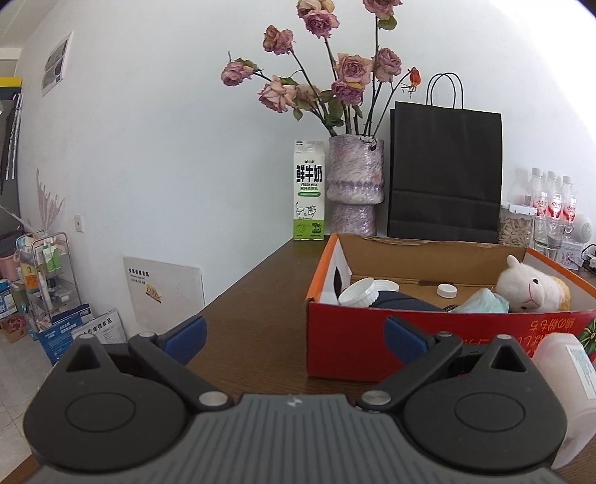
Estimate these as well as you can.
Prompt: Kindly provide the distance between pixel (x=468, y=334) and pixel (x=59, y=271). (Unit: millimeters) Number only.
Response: 1579

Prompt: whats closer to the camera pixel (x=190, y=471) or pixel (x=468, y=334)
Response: pixel (x=190, y=471)

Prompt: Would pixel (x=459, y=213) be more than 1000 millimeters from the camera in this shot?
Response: no

